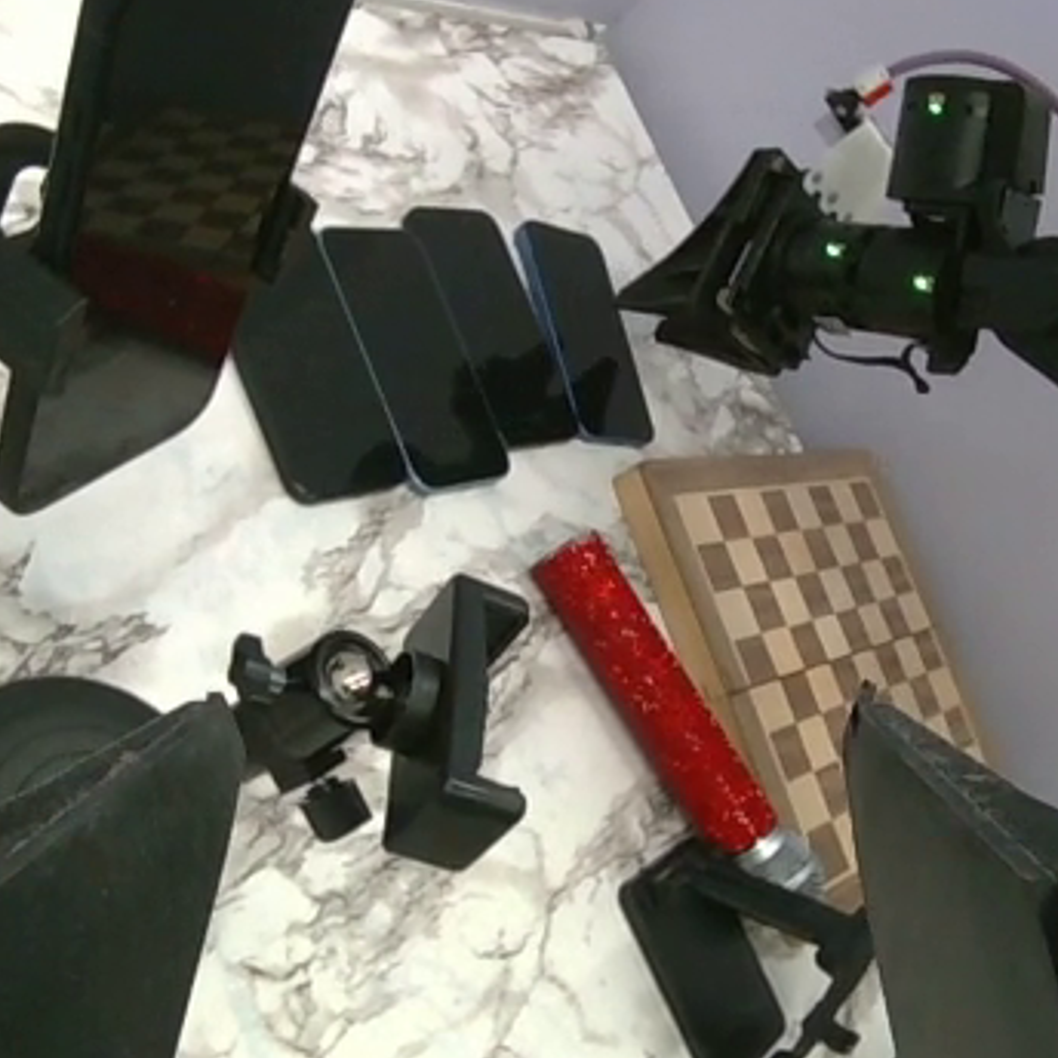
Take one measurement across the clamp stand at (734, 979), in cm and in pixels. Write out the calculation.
Real size ≈ 12.0 cm
Endpoints: (635, 934), (856, 1034)
Size in the image = √((856 - 635)² + (1034 - 934)²) = 243 px
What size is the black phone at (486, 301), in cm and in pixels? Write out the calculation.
Real size ≈ 14.6 cm
Endpoints: (444, 209), (552, 441)
Size in the image = √((552 - 444)² + (441 - 209)²) = 256 px
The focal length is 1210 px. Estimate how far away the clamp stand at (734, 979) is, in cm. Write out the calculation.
Depth = focal length × real size / size in the image = 1210 × 12.0 / 243 = 59.8 cm
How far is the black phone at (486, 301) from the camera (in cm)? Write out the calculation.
Depth = focal length × real size / size in the image = 1210 × 14.6 / 256 = 69.0 cm
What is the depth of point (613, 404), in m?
0.738
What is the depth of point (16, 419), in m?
0.266
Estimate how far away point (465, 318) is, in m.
0.665
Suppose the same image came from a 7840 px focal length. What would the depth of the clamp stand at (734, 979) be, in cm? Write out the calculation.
Depth = focal length × real size / size in the image = 7840 × 12.0 / 243 = 387.2 cm
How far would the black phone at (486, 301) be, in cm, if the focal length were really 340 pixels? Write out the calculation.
Depth = focal length × real size / size in the image = 340 × 14.6 / 256 = 19.4 cm
